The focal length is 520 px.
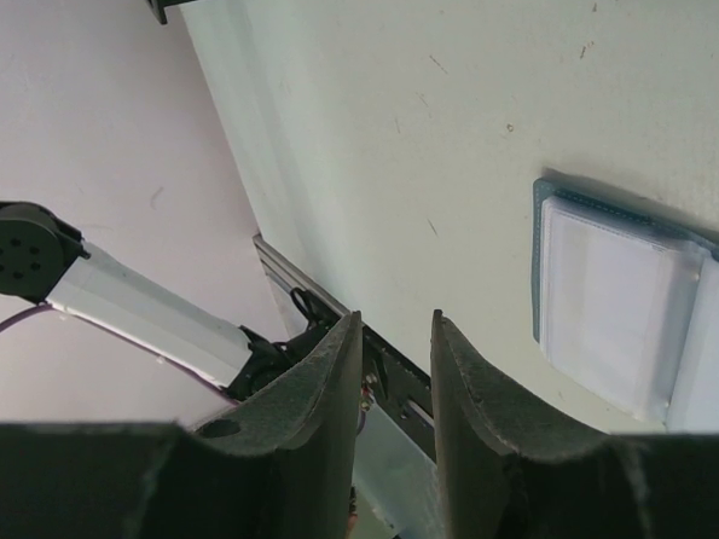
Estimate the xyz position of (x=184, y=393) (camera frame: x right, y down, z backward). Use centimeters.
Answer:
(-29.9, 21.3, -92.1)

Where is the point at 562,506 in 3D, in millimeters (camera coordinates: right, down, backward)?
(17, 19, -41)

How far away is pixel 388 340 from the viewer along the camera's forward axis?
52.9cm

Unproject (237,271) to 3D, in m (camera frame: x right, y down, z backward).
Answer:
(-0.204, 0.003, -0.897)

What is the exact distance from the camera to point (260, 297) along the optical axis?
93.5cm

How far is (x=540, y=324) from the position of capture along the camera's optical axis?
0.266 metres

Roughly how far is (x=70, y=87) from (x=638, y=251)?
72.7 cm

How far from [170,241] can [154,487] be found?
84.0 cm

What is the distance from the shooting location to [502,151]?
0.258m

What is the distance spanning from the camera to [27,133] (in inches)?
27.04

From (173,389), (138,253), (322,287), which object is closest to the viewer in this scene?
(322,287)

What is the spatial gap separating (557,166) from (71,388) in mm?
823

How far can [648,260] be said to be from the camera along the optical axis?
191mm

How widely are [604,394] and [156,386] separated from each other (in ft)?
2.630

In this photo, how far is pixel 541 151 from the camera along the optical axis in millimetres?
234

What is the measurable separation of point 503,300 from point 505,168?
90 mm

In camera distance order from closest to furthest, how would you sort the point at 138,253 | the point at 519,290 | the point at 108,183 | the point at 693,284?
the point at 693,284, the point at 519,290, the point at 108,183, the point at 138,253

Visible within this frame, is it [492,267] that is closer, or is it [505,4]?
[505,4]

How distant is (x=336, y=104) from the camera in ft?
1.315

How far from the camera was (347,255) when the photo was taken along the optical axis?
1.727 ft

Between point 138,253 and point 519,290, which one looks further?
point 138,253

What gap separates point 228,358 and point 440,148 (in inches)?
14.08

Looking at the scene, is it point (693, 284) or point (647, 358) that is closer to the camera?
point (693, 284)
